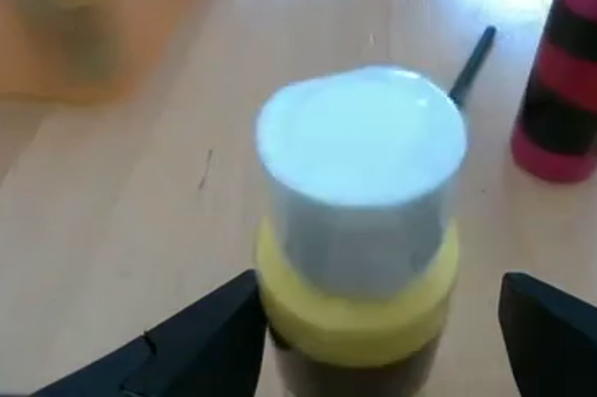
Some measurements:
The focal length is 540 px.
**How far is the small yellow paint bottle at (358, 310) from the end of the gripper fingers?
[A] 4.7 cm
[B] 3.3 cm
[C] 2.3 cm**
[B]

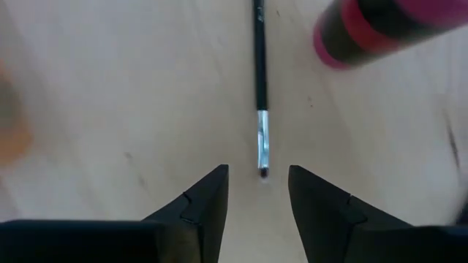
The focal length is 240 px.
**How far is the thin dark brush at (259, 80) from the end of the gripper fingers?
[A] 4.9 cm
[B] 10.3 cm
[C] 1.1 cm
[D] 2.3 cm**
[A]

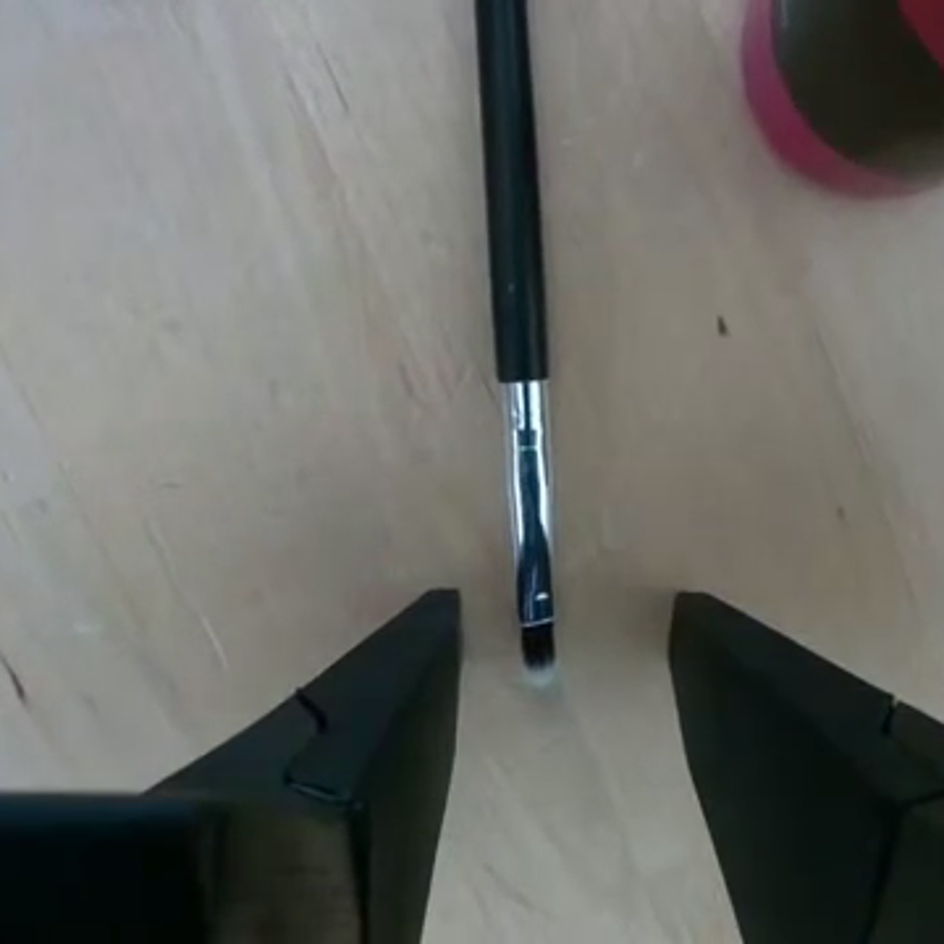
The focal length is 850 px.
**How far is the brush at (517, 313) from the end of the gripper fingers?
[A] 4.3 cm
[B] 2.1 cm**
[A]

